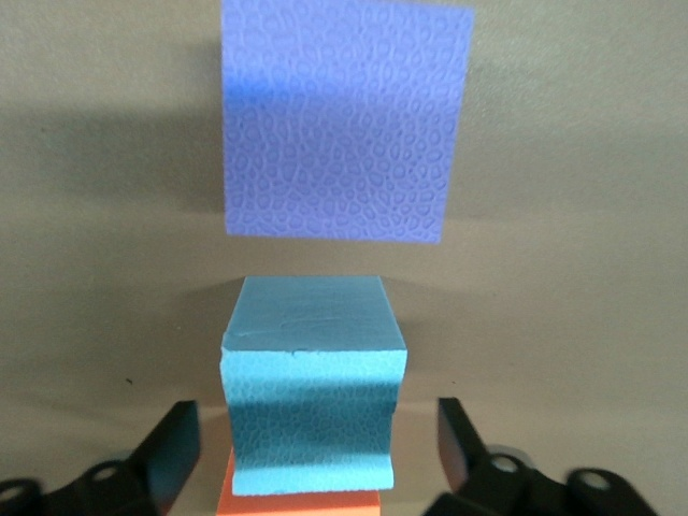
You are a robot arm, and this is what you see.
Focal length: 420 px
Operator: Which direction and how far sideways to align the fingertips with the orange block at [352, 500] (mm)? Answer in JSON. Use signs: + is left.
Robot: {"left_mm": -13}
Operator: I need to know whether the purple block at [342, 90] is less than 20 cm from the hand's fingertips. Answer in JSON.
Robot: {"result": true}
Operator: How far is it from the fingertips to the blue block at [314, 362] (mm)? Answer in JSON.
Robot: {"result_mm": 52}
